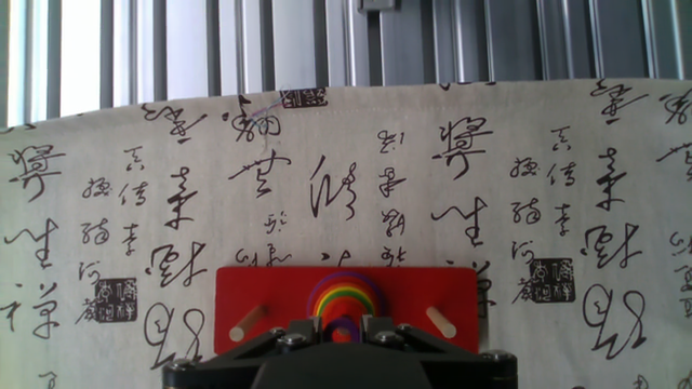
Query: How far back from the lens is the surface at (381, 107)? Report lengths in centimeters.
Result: 34.5 centimetres.
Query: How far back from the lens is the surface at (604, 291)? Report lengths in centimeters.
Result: 33.8 centimetres.
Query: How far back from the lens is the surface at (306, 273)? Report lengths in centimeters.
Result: 33.4 centimetres.
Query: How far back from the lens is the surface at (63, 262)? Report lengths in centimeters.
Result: 34.8 centimetres.
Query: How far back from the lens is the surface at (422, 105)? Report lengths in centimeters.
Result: 34.5 centimetres.
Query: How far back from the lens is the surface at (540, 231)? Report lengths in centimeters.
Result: 34.3 centimetres.
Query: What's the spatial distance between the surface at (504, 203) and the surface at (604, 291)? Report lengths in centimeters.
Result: 9.0 centimetres.
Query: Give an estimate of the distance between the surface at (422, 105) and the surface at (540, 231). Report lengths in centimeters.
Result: 12.1 centimetres.
